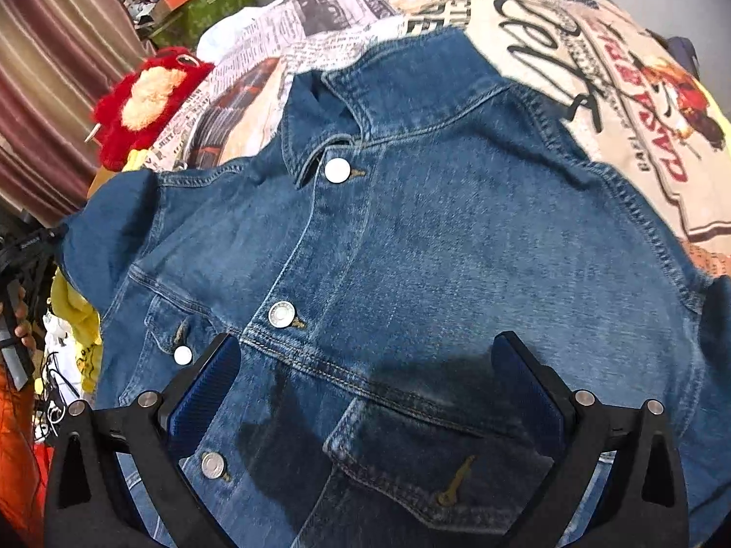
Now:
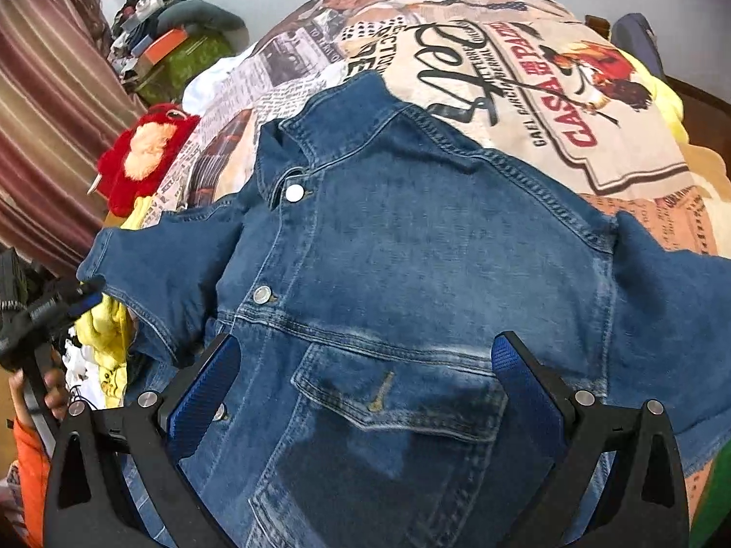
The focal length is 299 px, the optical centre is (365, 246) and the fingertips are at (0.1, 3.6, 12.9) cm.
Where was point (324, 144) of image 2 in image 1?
[387, 109]
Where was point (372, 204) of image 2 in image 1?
[455, 208]
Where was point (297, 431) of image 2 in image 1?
[330, 514]
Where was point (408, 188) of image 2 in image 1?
[506, 194]
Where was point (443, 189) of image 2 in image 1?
[550, 205]
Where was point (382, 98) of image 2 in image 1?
[480, 65]
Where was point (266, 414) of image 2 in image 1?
[285, 487]
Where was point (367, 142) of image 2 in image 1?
[455, 119]
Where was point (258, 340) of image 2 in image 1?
[275, 384]
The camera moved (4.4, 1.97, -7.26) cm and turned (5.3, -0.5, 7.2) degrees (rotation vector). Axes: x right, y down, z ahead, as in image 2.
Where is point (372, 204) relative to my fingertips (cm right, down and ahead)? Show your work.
Match in image 1: (455, 208)
Lens distortion: small
With the camera's turn undone = (455, 208) rotated by (-5.3, 0.5, -7.2) degrees = (453, 225)
Shift in x = 453 - 372 = 81 px
Pixels from centre = 453 - 365 = 88 px
Depth = (focal length * move right - pixels from centre * move ahead) / shift = (299 * 4.4 - 88 * (-7.26)) / 81 = (1315.6 - (-638.88)) / 81 = 1954.48 / 81 = 24.1 cm
Right of the camera = (x - centre x) * depth / focal length = (372 - 365) * 24.1 / 299 = 0.6 cm
Down from the camera = (y - centre y) * depth / focal length = (204 - 246) * 24.1 / 299 = -3.4 cm
From the fingertips = (right, down, depth) - fingertips = (0.6, -3.4, 24.1) - (0.1, 3.6, 12.9) = (0.5, -7.0, 11.2) cm
Between the fingers? no
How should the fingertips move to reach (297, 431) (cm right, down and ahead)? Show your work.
Match in image 1: (330, 514)
Lens distortion: too large to triangulate
Depth: about 15.7 cm
Right of the camera: about -4.3 cm
Down from the camera: about 11.6 cm
From the fingertips = (right, down, depth) - fingertips = (-4.3, 11.6, 15.7) - (0.1, 3.6, 12.9) = (-4.4, 8.0, 2.8) cm
Between the fingers? no
